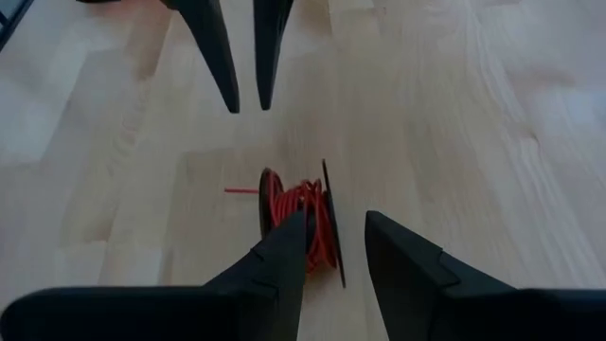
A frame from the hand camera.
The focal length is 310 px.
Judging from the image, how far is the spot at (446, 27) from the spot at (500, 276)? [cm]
21.0 cm.

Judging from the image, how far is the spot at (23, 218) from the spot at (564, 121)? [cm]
40.2 cm.

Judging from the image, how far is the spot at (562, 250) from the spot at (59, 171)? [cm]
36.0 cm.

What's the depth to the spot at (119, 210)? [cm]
22.5 cm.

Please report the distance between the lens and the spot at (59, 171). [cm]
25.1 cm.

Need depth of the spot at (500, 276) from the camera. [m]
0.170 m.

